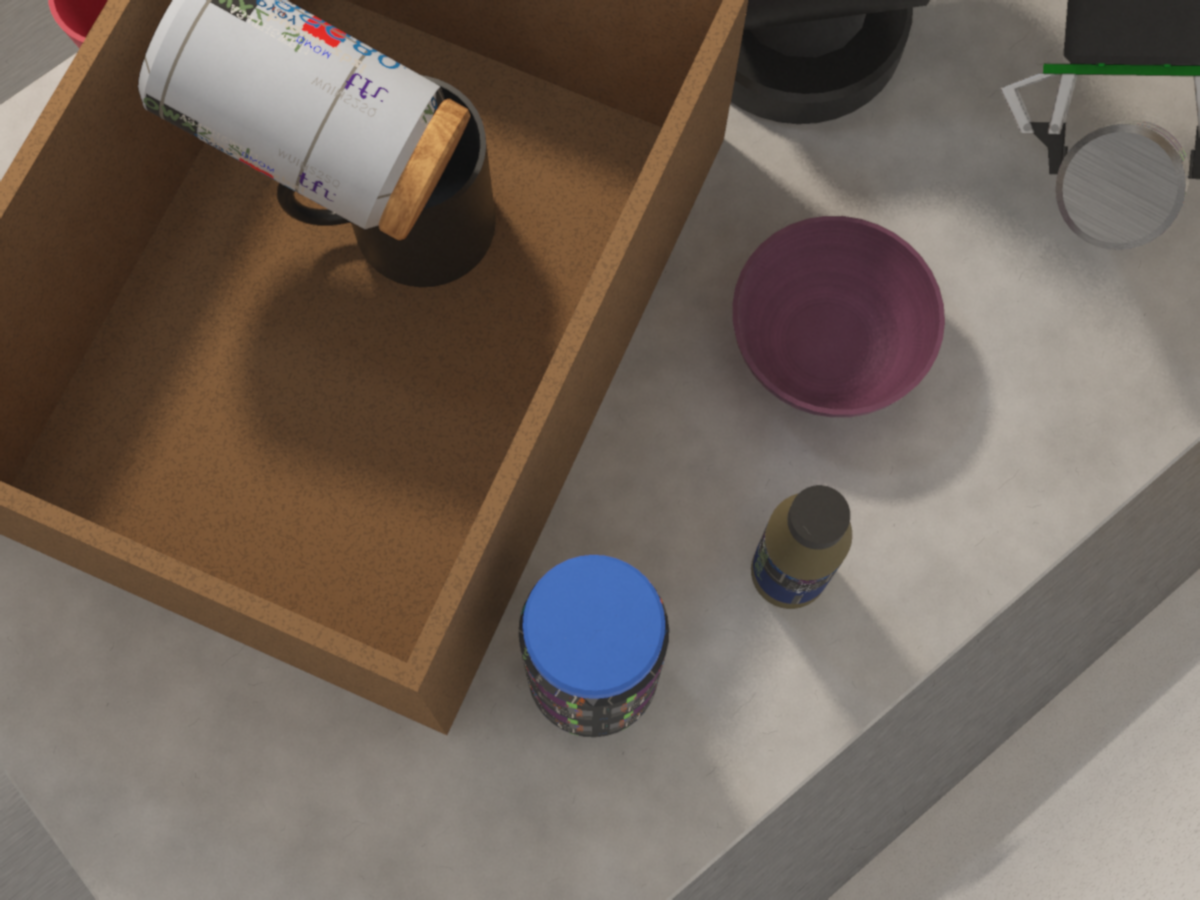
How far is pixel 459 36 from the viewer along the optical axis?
102.8cm

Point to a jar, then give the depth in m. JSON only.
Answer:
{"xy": [593, 644], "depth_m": 0.784}

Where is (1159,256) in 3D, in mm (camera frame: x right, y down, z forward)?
(339, -117, 1006)

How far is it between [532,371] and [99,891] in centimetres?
37.5

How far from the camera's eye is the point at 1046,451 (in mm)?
971

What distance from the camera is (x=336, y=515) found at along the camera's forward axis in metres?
0.95

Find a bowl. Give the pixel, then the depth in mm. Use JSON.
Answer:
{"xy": [838, 316], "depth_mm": 989}

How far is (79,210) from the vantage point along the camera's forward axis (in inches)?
35.41

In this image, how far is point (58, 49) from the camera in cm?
179.4

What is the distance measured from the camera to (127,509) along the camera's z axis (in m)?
0.95

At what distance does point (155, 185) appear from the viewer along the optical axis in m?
0.98

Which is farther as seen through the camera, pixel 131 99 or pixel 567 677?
pixel 131 99

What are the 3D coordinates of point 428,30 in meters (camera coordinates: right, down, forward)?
(-0.107, -0.262, 1.038)

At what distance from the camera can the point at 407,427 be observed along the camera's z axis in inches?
38.14

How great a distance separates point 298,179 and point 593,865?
396 mm

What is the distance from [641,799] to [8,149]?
550 millimetres

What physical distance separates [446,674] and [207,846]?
0.623ft

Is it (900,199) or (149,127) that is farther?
(900,199)

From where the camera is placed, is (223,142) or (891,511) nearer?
(223,142)
